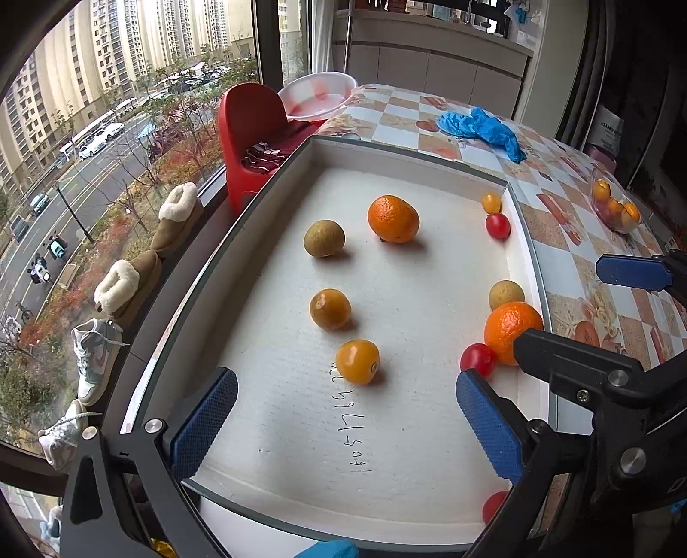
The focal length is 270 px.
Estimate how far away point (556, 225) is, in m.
0.234
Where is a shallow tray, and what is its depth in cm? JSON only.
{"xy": [410, 157], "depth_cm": 22.6}
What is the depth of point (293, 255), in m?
0.185
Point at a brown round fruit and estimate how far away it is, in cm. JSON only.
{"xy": [324, 238], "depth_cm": 16.5}
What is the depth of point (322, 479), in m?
0.109
